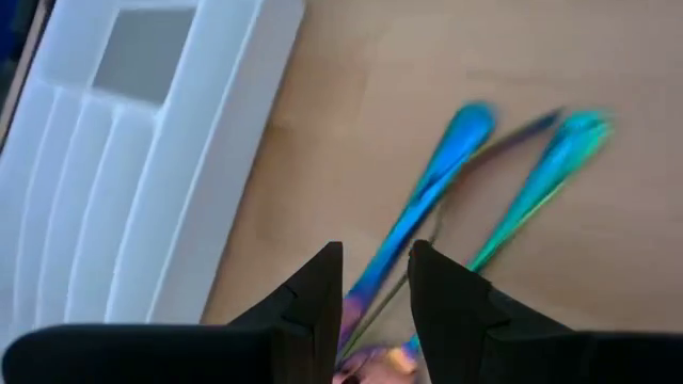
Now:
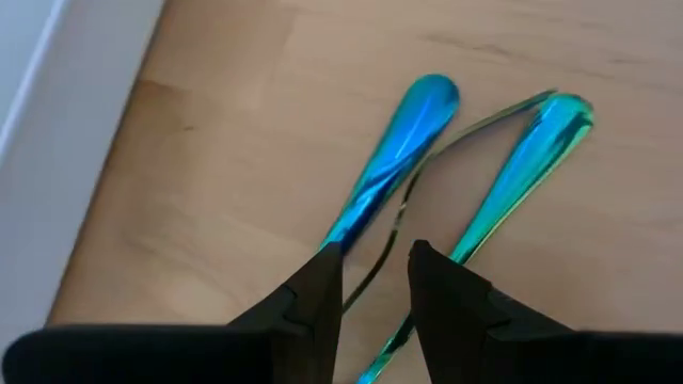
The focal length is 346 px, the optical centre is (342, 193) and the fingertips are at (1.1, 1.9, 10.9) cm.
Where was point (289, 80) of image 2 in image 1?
[368, 112]
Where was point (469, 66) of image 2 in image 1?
[503, 92]
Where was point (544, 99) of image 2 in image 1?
[559, 116]
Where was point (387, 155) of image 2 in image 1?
[439, 164]
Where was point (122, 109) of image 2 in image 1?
[257, 147]
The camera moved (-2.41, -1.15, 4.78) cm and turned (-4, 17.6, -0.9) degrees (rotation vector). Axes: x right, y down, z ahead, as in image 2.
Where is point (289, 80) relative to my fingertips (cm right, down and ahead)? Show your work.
Same point in image 1: (368, 112)
Lens distortion: small
Corrected for the turn = (368, 112) rotated by (4, -17.6, 0.9) degrees = (261, 83)
Disparity in x = 261 - 289 = -28 px
Pixels from centre = 261 - 342 = -81 px
Depth = (focal length × move right - pixels from centre × move ahead) / disparity = (346 × (-2.41) - (-81) × 4.78) / (-28) = (-833.86 - (-387.18)) / (-28) = -446.68 / (-28) = 16.0 cm
Right of the camera = (x - centre x) × depth / focal length = (289 - 342) × 16.0 / 346 = -2.5 cm
Down from the camera = (y - centre y) × depth / focal length = (80 - 193) × 16.0 / 346 = -5.2 cm
From the fingertips = (right, down, depth) - fingertips = (-2.5, -5.2, 16.0) - (1.1, 1.9, 10.9) = (-3.6, -7.1, 5.1) cm
If I closed now, would that point be between the fingertips? no
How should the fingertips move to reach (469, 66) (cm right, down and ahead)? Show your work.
Same point in image 1: (503, 92)
Lens distortion: small
Corrected for the turn = (503, 92) rotated by (4, -17.6, 0.9) degrees = (390, 77)
Disparity in x = 390 - 469 = -79 px
Pixels from centre = 390 - 342 = 48 px
Depth = (focal length × move right - pixels from centre × move ahead) / disparity = (346 × (-2.41) - 48 × 4.78) / (-79) = (-833.86 - 229.44) / (-79) = -1063.3 / (-79) = 13.5 cm
Right of the camera = (x - centre x) × depth / focal length = (469 - 342) × 13.5 / 346 = 5.0 cm
Down from the camera = (y - centre y) × depth / focal length = (66 - 193) × 13.5 / 346 = -5.0 cm
From the fingertips = (right, down, depth) - fingertips = (5.0, -5.0, 13.5) - (1.1, 1.9, 10.9) = (3.9, -6.9, 2.6) cm
If I closed now, would that point be between the fingertips? no
